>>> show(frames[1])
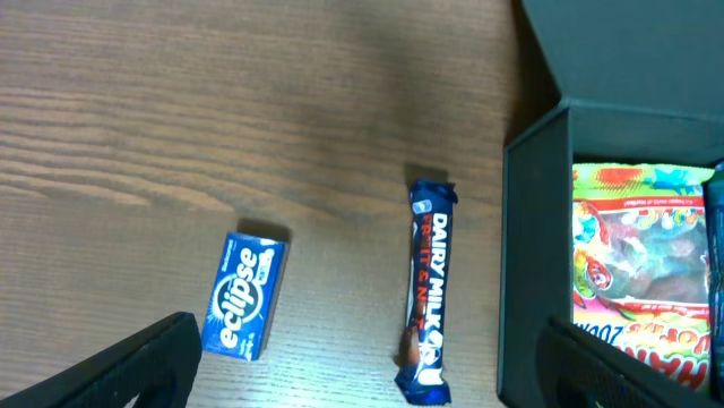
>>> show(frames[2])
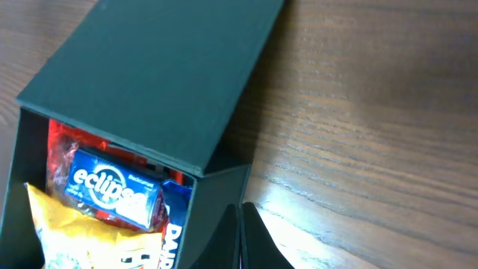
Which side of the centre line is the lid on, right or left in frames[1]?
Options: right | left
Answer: right
